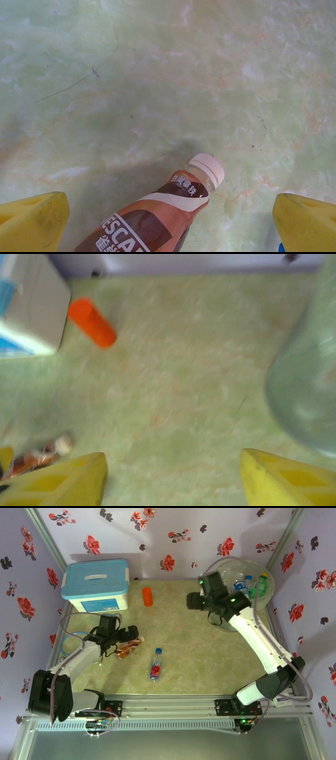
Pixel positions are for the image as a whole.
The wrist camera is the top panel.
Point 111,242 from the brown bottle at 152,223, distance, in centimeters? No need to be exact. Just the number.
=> 3
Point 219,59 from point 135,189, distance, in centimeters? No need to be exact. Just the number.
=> 17
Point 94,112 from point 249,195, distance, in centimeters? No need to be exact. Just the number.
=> 18
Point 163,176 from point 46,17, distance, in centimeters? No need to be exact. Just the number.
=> 17
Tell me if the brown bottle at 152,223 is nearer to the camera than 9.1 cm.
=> no
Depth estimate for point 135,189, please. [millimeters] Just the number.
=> 180
